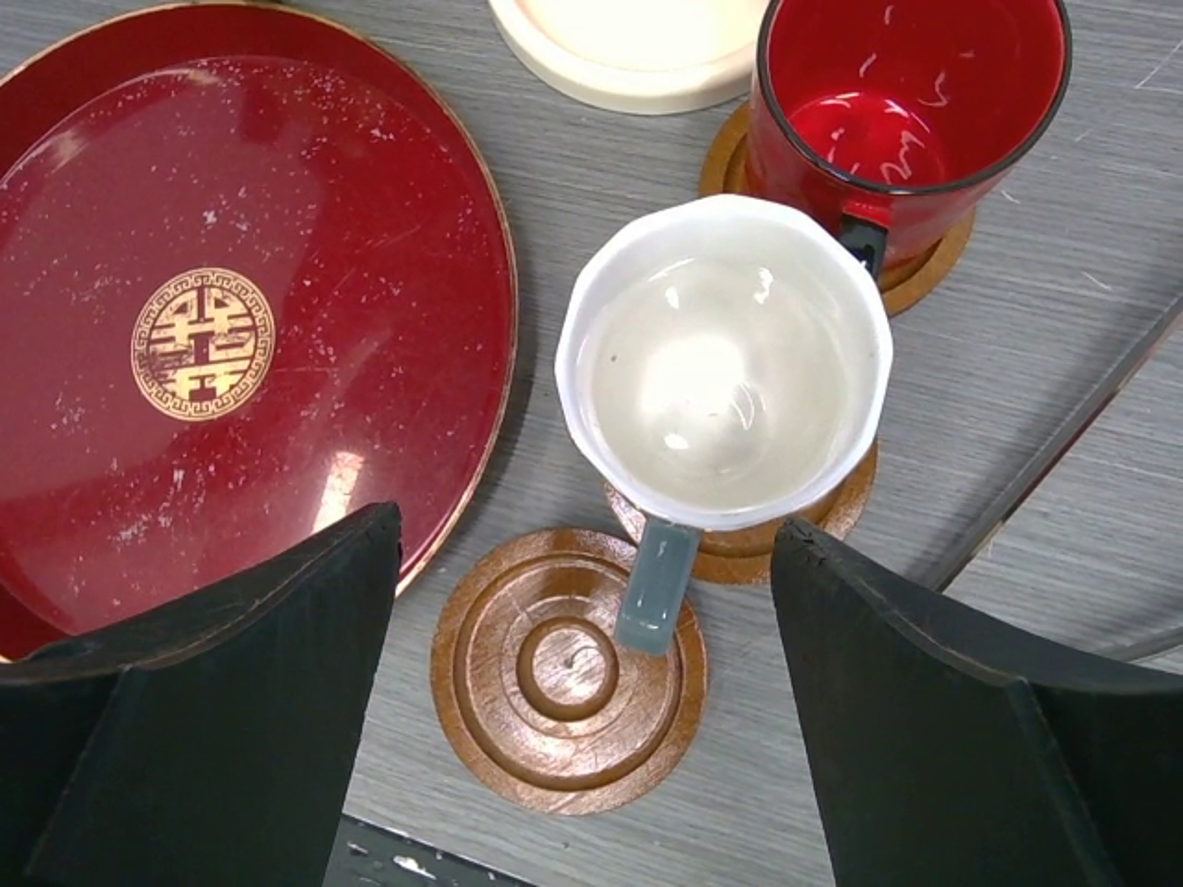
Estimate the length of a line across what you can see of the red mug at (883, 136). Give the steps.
Actual size ≈ 8.3 cm
Endpoints: (749, 136), (1041, 136)
Apparent size = 1041 − 749 = 292 px
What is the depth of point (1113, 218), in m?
0.287
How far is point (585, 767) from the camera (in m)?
0.277
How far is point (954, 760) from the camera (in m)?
0.073
